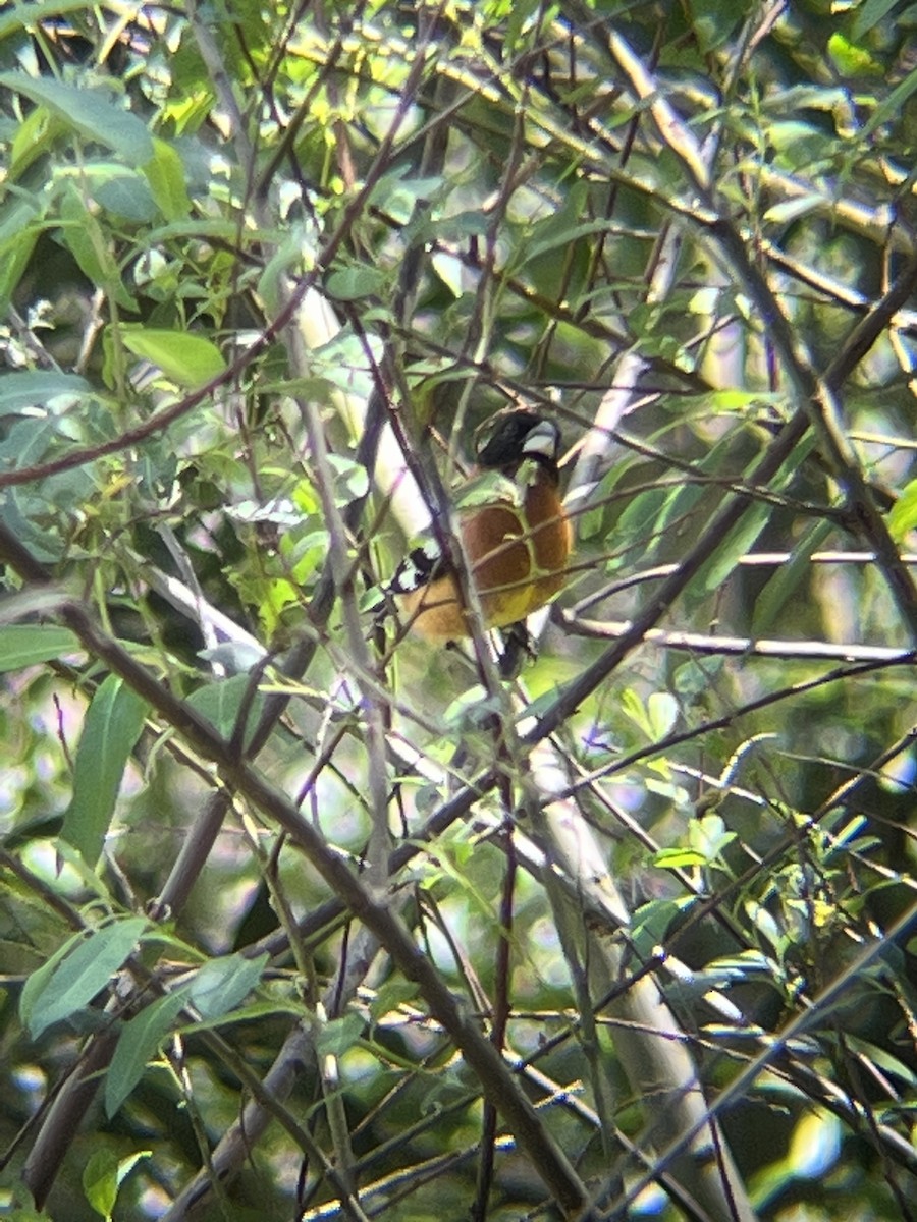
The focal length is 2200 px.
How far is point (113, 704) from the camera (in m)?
0.616
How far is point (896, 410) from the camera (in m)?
1.093
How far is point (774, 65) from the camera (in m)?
1.094
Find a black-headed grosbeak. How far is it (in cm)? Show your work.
Location: (495, 533)
Endpoints: (444, 637), (551, 421)
Apparent span = √((551 - 444)² + (637 - 421)²) = 241 px
Real span ≈ 10.5 cm
Depth = focal length · real span / apparent span = 2200 · 10.5 / 241 = 95.9 cm
